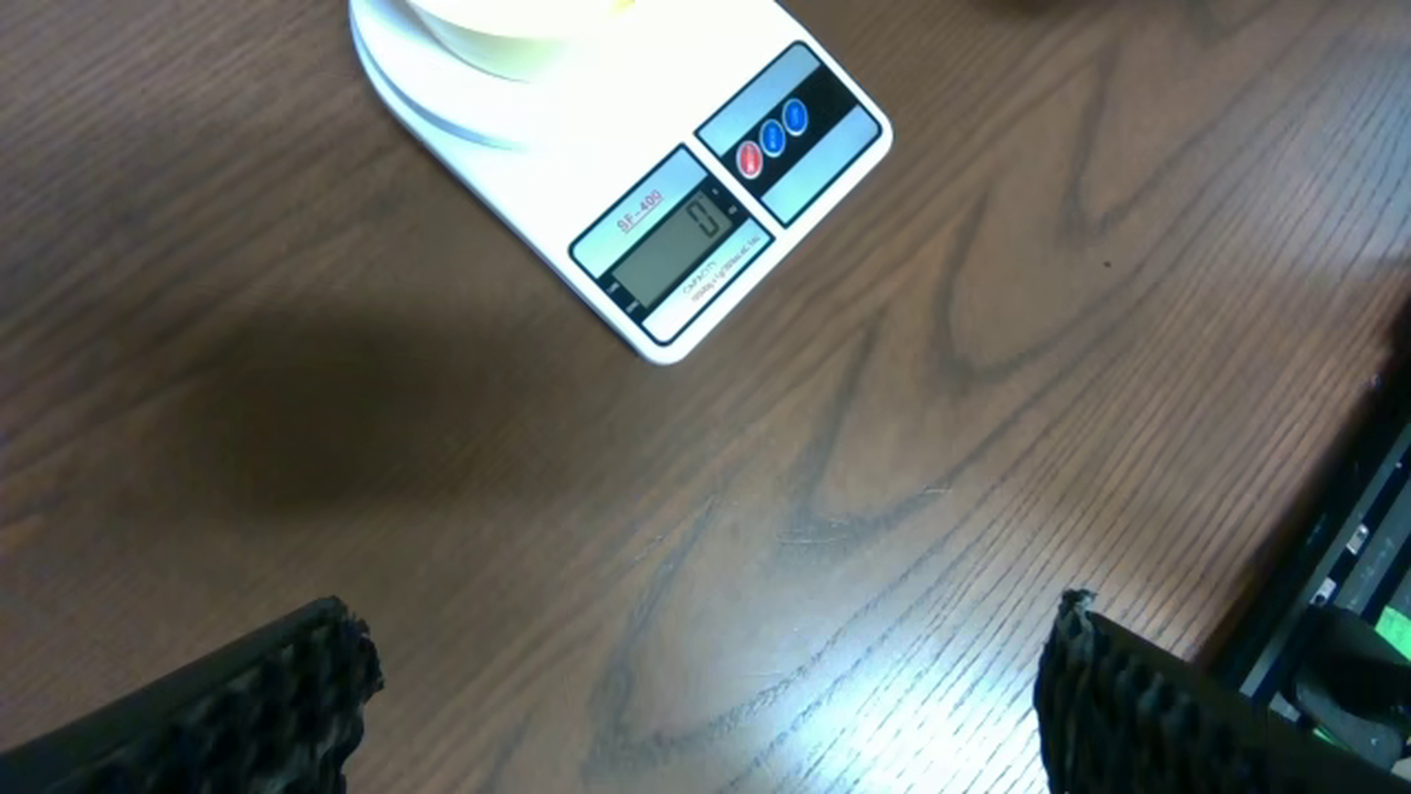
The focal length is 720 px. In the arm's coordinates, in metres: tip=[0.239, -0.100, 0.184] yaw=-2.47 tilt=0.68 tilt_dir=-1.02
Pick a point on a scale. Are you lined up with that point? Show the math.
Scale: at (664, 162)
Going straight down, the gripper lands at: (657, 587)
Gap right in the picture ≈ -0.003 m
Gap up in the picture ≈ 0.167 m
Picture right, in the arm's axes = (cos(yaw), sin(yaw)) = (cos(-2.47), sin(-2.47)) = (-0.783, -0.622)
Picture up, in the arm's axes = (-sin(yaw), cos(yaw)) = (0.622, -0.783)
Move = gap right × picture right + gap up × picture up = -0.003 × (-0.783, -0.622) + 0.167 × (0.622, -0.783) = (0.106, -0.129) m
Goal = tip + move = (0.239, -0.100) + (0.106, -0.129) = (0.345, -0.229) m
Length of the move = √(0.106² + (-0.129)²) = 0.167 m
Lined up (within 0.02 m)? 0.167 ≥ 0.02, so no
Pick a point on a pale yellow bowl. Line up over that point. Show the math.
Pale yellow bowl: at (512, 36)
Going straight down, the gripper lands at: (657, 587)
Gap right in the picture ≈ -0.054 m
Gap up in the picture ≈ 0.173 m
Picture right, in the arm's axes = (cos(yaw), sin(yaw)) = (cos(-2.47), sin(-2.47)) = (-0.783, -0.622)
Picture up, in the arm's axes = (-sin(yaw), cos(yaw)) = (0.622, -0.783)
Move = gap right × picture right + gap up × picture up = -0.054 × (-0.783, -0.622) + 0.173 × (0.622, -0.783) = (0.150, -0.102) m
Goal = tip + move = (0.239, -0.100) + (0.150, -0.102) = (0.389, -0.202) m
Length of the move = √(0.150² + (-0.102)²) = 0.181 m
Already lined up (within 0.02 m)? 0.181 ≥ 0.02, so no
